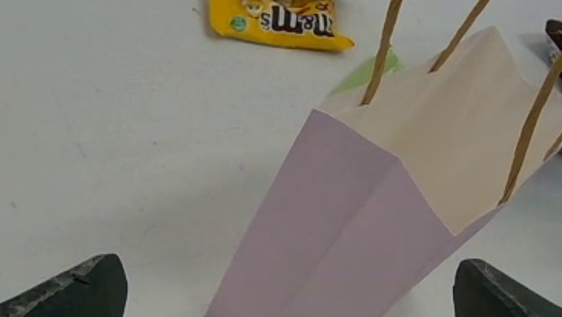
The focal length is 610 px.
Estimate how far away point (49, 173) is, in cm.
41.8
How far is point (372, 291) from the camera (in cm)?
26.4
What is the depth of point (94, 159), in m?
0.44
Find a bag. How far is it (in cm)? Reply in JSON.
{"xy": [392, 177], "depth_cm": 22.9}
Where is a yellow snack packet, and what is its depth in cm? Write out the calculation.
Pixel: (246, 16)
Endpoints: (209, 4), (335, 27)
Apparent size = √((335 − 209)² + (27 − 4)²) = 128 px
Physical size ≈ 12.2 cm
Distance from the camera = focal length × physical size ÷ apparent size = 610 × 12.2 ÷ 128 = 58.1 cm
